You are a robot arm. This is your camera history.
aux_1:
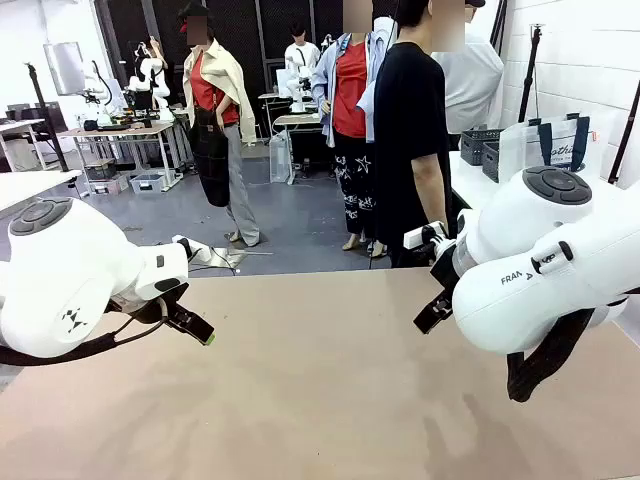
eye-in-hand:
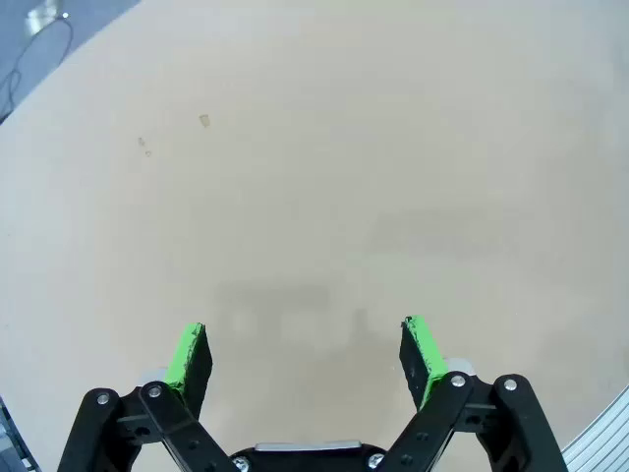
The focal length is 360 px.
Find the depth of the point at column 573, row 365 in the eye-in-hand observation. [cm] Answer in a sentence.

It's roughly 22.9 centimetres from the lens.

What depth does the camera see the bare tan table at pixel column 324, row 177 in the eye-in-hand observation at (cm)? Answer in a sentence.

It's 25.8 centimetres away.

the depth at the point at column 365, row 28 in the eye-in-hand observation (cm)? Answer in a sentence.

I'd estimate 26.8 centimetres.

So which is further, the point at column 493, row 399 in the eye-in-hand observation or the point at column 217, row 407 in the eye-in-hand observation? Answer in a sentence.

My answer is the point at column 217, row 407 in the eye-in-hand observation.

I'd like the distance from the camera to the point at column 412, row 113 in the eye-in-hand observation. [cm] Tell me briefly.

Estimated at 25.7 centimetres.

